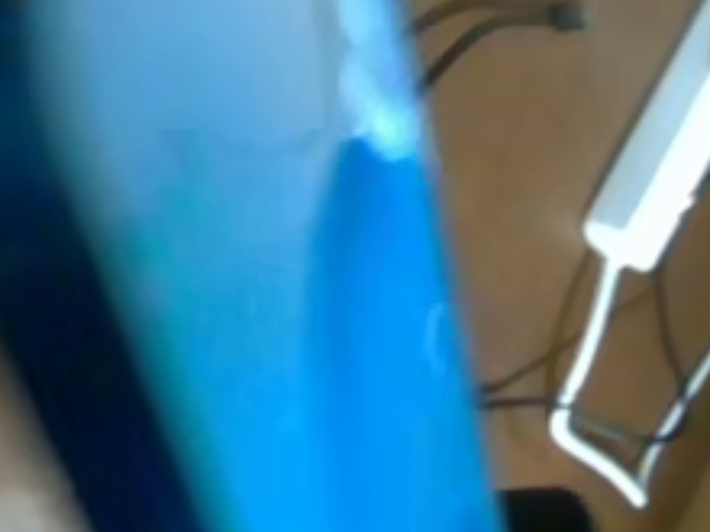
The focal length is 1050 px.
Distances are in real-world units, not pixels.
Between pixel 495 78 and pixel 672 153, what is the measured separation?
5.82 inches

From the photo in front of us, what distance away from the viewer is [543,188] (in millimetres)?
483

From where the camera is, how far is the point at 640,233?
0.529 metres

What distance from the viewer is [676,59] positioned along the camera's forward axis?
0.534 metres

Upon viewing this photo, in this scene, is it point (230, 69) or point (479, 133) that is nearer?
point (230, 69)

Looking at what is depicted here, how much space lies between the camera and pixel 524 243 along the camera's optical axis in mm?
489

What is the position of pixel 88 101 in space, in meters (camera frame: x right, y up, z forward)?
(-0.012, 0.007, 0.048)

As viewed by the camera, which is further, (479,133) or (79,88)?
(479,133)

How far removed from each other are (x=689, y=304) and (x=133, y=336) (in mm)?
694

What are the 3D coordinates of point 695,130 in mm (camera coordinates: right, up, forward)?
(176, 70, 530)

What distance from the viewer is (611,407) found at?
2.154ft

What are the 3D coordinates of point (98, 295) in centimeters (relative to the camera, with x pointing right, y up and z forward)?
(-1.1, -0.1, 4.9)

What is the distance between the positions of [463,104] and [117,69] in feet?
1.206

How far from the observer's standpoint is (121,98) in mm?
51

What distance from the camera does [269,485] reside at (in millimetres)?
64

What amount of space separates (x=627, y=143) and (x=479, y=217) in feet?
0.410

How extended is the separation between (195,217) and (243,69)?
0.041ft

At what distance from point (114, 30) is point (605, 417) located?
0.634m

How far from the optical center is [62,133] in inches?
1.82

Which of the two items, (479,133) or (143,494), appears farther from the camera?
(479,133)

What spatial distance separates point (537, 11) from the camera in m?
0.423
